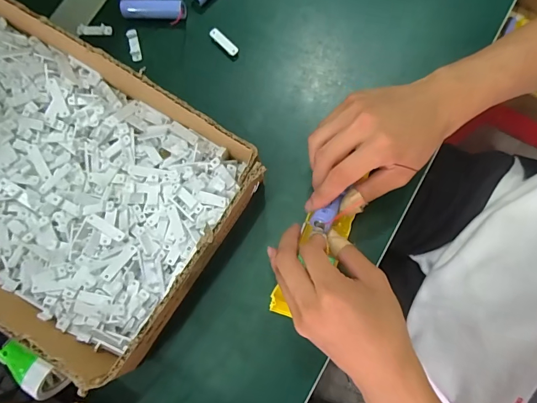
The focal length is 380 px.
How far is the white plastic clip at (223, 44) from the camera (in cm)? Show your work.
Opposite edges: (210, 29), (237, 54)
Physical size ≈ 3.9 cm
Size in pixels = √((237 − 210)² + (54 − 29)²) = 37 px
Distance from the camera = focal length × physical size ÷ size in pixels = 380 × 3.9 ÷ 37 = 40.1 cm
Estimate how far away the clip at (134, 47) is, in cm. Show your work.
Opposite edges: (130, 29), (137, 62)
Physical size ≈ 3.6 cm
Size in pixels = √((137 − 130)² + (62 − 29)²) = 34 px
Distance from the camera = focal length × physical size ÷ size in pixels = 380 × 3.6 ÷ 34 = 40.2 cm
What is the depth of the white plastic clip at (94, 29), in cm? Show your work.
Opposite edges: (76, 30), (113, 30)
Physical size ≈ 3.9 cm
Size in pixels = 113 − 76 = 37 px
Distance from the camera = focal length × physical size ÷ size in pixels = 380 × 3.9 ÷ 37 = 40.1 cm
